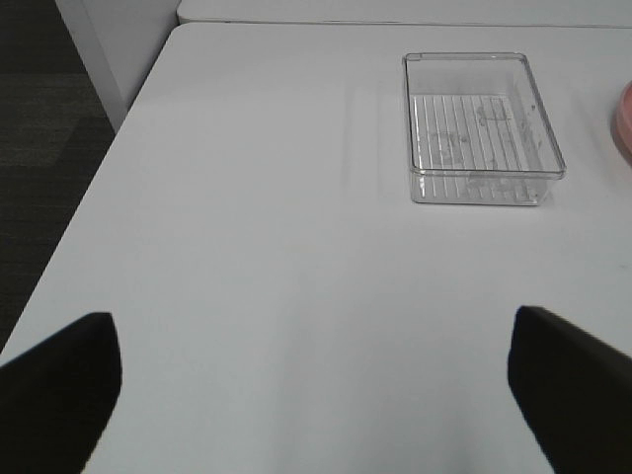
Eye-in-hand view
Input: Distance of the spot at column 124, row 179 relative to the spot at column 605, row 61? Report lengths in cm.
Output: Just about 58.6 centimetres.
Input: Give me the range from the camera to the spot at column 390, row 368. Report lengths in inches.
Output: It's about 14.3 inches away.
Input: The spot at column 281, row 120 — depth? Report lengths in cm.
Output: The depth is 55.7 centimetres.
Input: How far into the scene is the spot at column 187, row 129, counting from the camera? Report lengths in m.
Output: It's about 0.551 metres away.
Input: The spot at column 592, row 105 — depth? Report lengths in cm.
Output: Somewhere near 55.7 centimetres.
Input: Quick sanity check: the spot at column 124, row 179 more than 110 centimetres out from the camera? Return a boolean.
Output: False
